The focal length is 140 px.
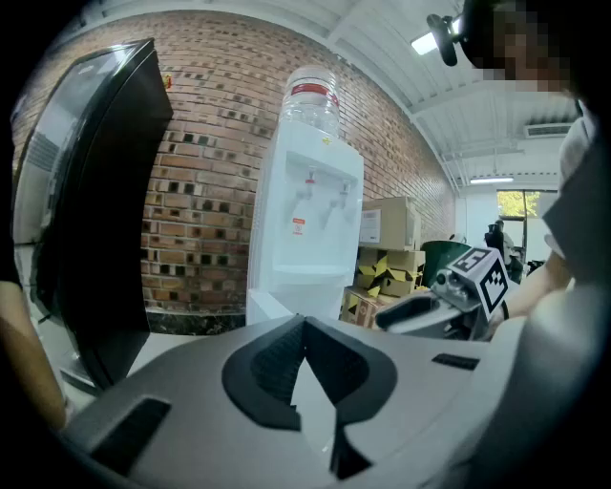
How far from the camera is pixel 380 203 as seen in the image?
0.689 metres

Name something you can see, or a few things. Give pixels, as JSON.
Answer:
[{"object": "clear bottle", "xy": [311, 95]}]

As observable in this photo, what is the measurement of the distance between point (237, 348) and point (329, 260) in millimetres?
403

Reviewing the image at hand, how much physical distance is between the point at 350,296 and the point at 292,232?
460mm

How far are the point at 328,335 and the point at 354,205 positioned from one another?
1.517 feet

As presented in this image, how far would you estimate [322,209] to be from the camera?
1.382 ft

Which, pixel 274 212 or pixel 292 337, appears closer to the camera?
pixel 292 337

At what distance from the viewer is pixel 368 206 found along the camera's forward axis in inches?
28.68

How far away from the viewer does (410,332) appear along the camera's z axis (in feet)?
0.444

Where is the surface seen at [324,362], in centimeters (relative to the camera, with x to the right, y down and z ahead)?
(1.1, 7.6, 7.8)

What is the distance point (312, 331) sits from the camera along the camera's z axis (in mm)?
90

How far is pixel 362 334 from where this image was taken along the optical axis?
0.245 ft

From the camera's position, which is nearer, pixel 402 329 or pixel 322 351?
pixel 322 351

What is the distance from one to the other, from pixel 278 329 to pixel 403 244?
717 millimetres

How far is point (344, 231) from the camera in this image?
0.466 meters

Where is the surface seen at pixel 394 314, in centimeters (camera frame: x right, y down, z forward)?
(14.2, 11.4, 20.1)

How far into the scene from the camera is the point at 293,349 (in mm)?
84

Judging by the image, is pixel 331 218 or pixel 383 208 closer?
pixel 331 218
